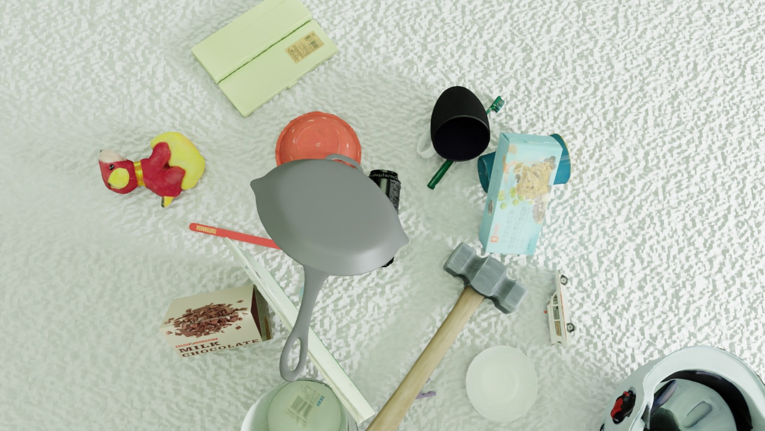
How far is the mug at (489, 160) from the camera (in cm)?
82.4
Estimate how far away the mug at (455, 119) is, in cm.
82.1
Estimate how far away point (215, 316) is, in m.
0.641
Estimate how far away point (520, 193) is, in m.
0.751
